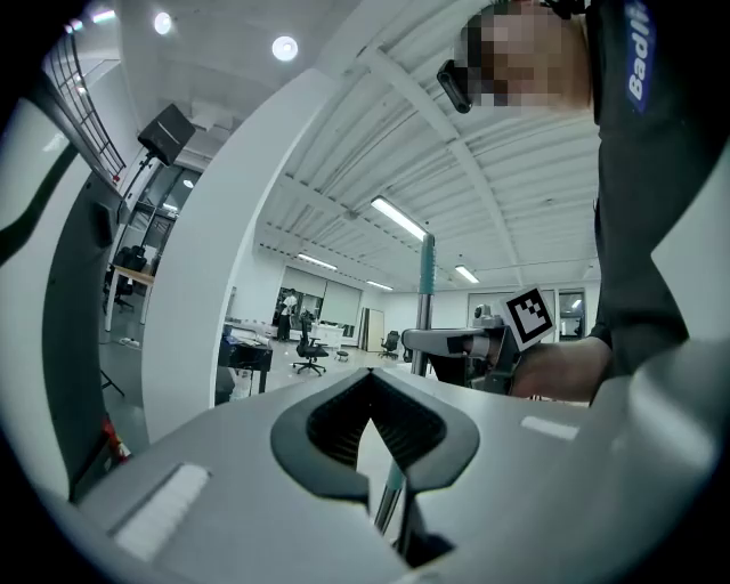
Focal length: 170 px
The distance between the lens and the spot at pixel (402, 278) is 5346 millimetres.
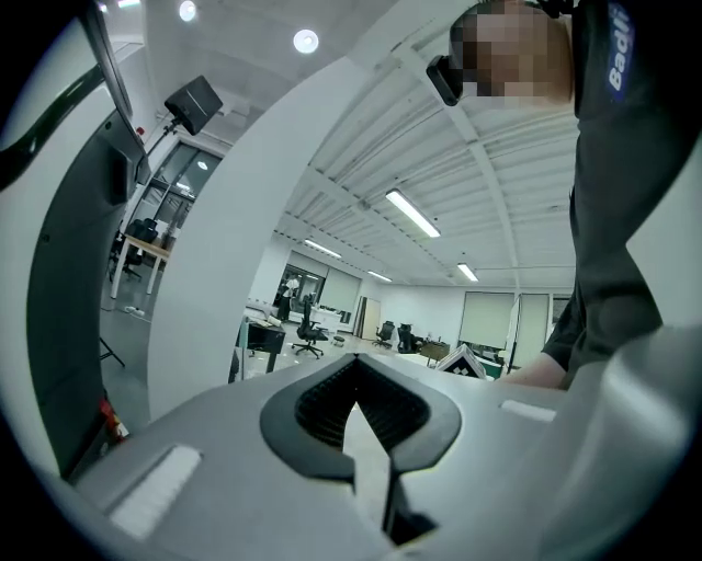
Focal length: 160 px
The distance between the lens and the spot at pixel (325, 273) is 5145 millimetres.
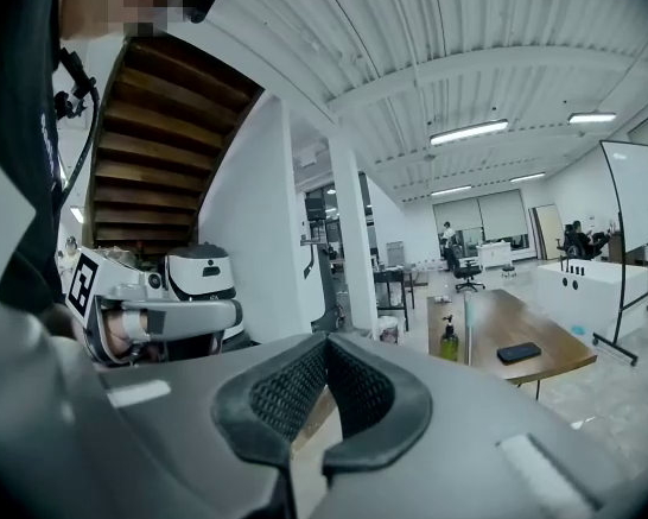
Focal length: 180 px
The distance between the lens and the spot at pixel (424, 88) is 1342 millimetres.
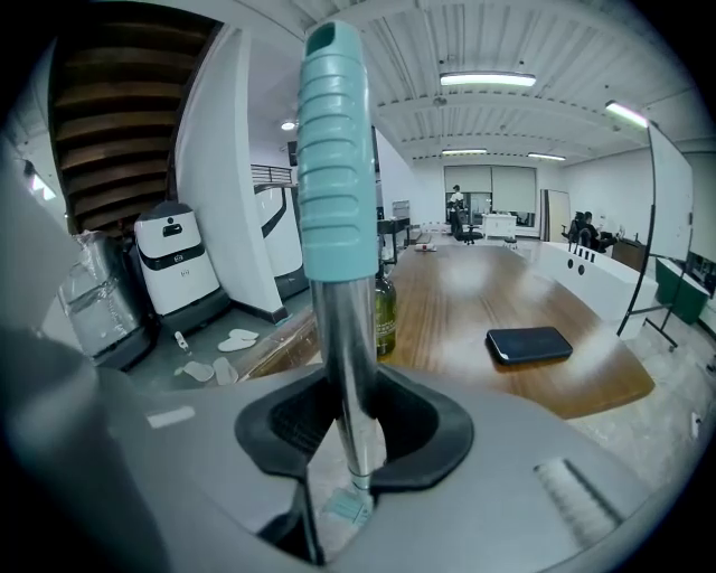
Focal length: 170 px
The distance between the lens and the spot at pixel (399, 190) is 5998 millimetres.
